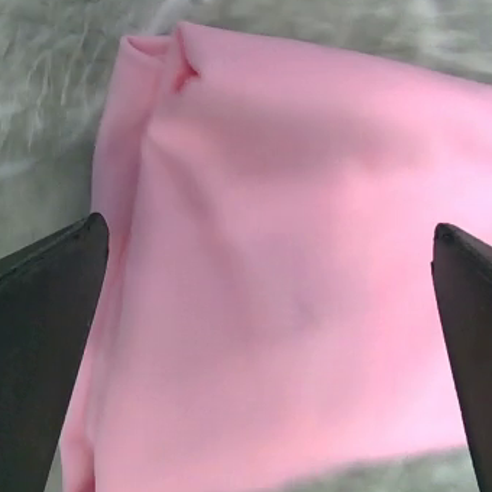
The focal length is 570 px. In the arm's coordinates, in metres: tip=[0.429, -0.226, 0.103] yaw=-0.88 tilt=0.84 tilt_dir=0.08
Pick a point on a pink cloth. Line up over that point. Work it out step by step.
Pink cloth: pixel (278, 177)
Going straight down, the gripper lands at: (181, 184)
Error right in the image ≈ 0.038 m
Error up in the image ≈ -0.001 m
Image right, in the arm's axes = (cos(yaw), sin(yaw)) = (cos(-0.88), sin(-0.88)) = (0.637, -0.771)
Image up, in the arm's axes = (-sin(yaw), cos(yaw)) = (0.771, 0.637)
Move = error right × image right + error up × image up = 0.038 × (0.637, -0.771) + (-0.001) × (0.771, 0.637) = (0.023, -0.030) m
Target = tip + move = (0.429, -0.226) + (0.023, -0.030) = (0.452, -0.256) m
Length of the move = √(0.023² + (-0.030)²) = 0.038 m
Lined up before moving (within 0.02 m)? 0.038 ≥ 0.02, so no
